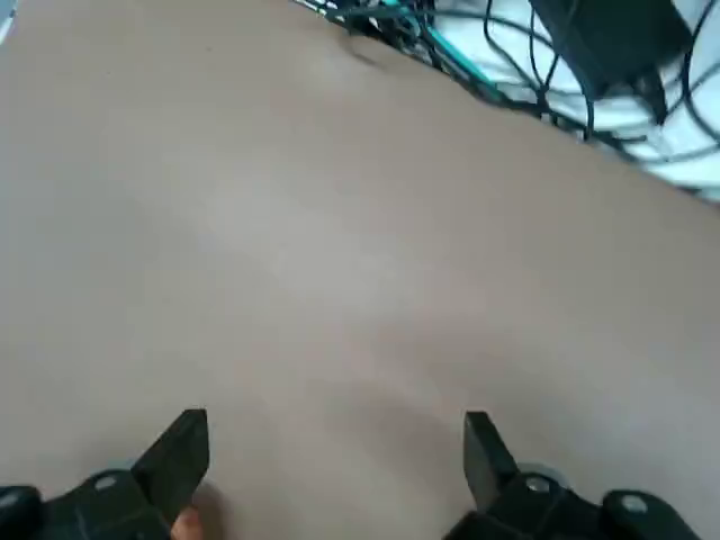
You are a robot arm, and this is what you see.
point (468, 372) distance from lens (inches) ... 15.3
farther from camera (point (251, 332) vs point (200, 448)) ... point (251, 332)
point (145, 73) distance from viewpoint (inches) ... 18.0
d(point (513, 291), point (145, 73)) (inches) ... 17.1
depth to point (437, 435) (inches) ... 15.2
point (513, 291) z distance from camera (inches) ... 15.4
